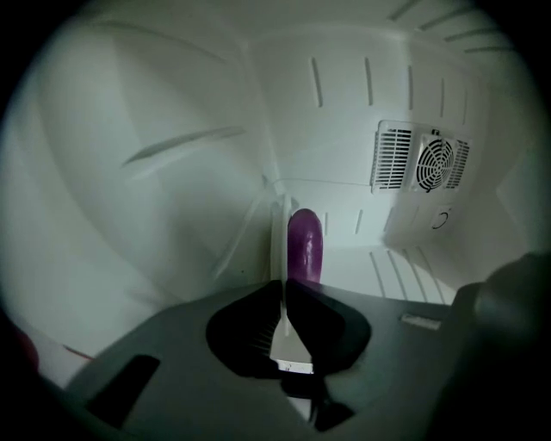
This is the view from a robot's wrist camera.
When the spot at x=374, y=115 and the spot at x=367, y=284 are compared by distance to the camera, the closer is the spot at x=374, y=115.
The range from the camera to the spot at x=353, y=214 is 21 cm.
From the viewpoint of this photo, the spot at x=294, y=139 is 15 cm away.
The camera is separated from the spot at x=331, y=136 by 14 cm.
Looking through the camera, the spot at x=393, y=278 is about 17 cm away.
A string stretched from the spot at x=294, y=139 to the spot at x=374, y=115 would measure 10 cm.
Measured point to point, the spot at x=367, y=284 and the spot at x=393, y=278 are 5 cm apart.
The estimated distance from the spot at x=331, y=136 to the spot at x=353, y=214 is 13 cm.
